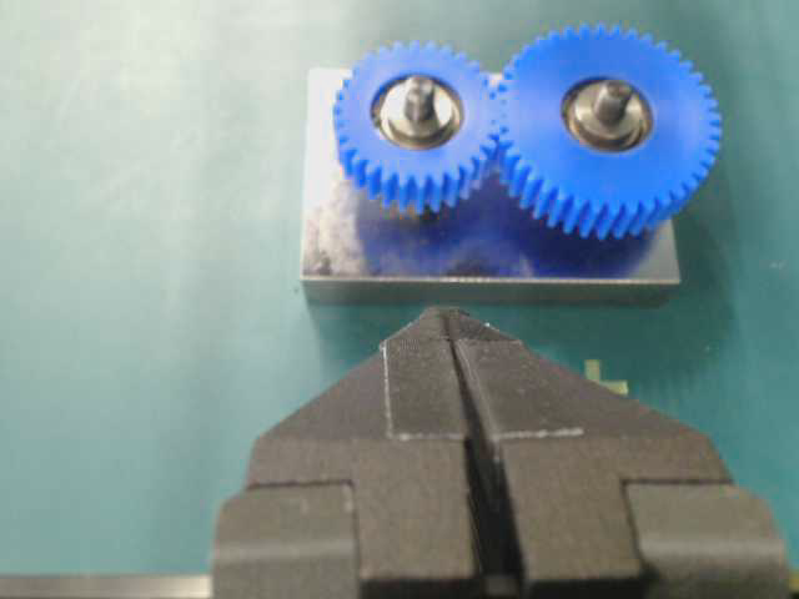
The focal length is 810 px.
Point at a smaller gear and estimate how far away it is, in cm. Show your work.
Position in the image: (415, 111)
Endpoints: (410, 44), (422, 211)
Apparent span = sqrt((422 - 410)^2 + (211 - 44)^2) = 167 px
True span ≈ 6.6 cm
Depth = focal length * true span / apparent span = 810 * 6.6 / 167 = 32.0 cm
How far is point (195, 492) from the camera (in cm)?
31.2
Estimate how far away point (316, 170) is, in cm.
33.8
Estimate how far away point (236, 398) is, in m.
0.33
